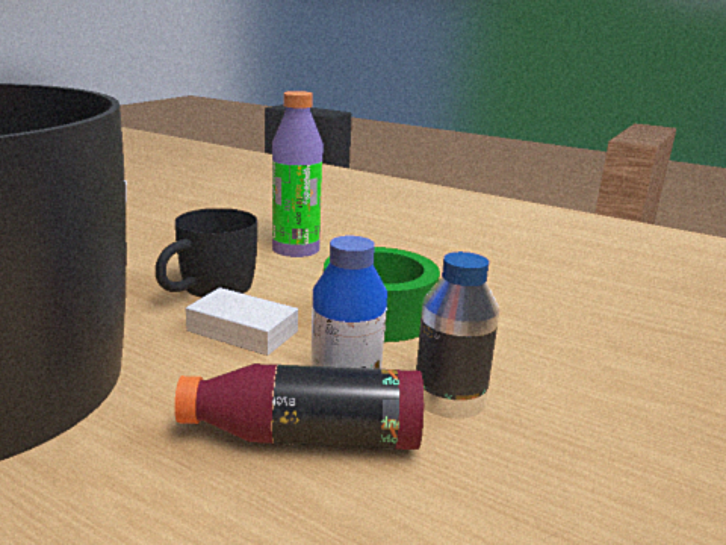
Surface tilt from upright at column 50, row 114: 0°
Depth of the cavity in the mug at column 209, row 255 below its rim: 0.065m
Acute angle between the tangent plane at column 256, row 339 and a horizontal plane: 90°
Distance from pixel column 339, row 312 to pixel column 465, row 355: 0.088m
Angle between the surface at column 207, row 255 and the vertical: 2°
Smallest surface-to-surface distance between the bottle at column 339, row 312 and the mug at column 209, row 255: 0.155m
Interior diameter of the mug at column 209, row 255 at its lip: 0.077m
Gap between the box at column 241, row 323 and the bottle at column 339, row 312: 0.050m
